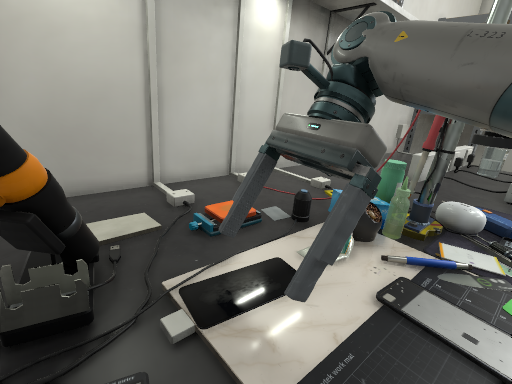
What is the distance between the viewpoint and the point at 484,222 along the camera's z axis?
55.8 cm

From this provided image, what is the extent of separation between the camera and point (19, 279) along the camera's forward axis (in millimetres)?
308

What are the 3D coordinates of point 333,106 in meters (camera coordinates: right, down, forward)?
(0.081, -0.089, 0.282)

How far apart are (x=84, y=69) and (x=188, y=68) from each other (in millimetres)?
231

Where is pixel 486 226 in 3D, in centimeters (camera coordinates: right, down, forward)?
(51.4, 7.7, 60.3)

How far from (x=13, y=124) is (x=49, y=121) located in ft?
0.179

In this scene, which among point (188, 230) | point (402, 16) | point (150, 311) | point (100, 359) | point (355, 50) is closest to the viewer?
point (100, 359)

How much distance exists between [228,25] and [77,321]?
729mm

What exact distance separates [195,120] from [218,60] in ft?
0.561

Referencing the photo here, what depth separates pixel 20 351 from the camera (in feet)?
0.816

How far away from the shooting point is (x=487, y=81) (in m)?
0.188

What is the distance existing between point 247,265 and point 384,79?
0.940 ft

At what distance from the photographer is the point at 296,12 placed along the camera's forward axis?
0.849 m

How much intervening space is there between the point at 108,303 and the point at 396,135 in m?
1.711

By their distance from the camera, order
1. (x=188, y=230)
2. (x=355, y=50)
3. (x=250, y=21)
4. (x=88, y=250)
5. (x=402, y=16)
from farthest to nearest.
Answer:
(x=402, y=16)
(x=250, y=21)
(x=188, y=230)
(x=88, y=250)
(x=355, y=50)

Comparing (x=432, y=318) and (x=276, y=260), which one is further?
(x=276, y=260)

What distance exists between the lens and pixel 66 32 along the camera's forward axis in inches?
19.96

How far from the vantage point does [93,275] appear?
337mm

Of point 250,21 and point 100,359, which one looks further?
point 250,21

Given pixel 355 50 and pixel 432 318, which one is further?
pixel 432 318

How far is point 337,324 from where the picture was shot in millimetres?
301

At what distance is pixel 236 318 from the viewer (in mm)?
296

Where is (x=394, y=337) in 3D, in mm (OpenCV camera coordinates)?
(148, 155, 288)
